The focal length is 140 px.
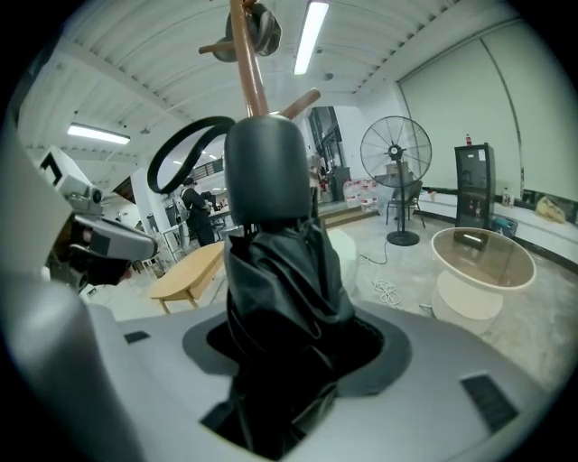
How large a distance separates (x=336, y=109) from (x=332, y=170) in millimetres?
2317

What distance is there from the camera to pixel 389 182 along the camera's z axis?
1.339 m

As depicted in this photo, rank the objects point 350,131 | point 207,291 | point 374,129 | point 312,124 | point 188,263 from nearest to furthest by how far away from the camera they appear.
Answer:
point 188,263
point 374,129
point 207,291
point 350,131
point 312,124

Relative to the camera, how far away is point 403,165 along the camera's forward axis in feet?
4.045

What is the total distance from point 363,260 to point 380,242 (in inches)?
18.54

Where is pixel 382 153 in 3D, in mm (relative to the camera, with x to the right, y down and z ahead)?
(1003, -878, 1283)

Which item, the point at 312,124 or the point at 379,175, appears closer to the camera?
the point at 379,175

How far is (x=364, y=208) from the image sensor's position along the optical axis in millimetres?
2712

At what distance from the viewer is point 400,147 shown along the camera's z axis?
3.596ft

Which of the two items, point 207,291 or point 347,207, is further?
point 347,207

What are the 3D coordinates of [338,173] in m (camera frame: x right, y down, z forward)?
(1.126, -1.475, 3.313)

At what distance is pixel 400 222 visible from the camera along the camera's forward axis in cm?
189.6

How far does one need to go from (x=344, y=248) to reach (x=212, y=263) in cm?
107.0

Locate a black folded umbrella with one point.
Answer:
(279, 271)

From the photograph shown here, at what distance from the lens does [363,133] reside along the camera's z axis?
281.1 cm

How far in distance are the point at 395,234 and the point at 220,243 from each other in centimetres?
222.4

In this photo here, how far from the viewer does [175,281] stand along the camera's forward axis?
0.761 m

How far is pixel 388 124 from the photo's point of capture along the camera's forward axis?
107.0 centimetres
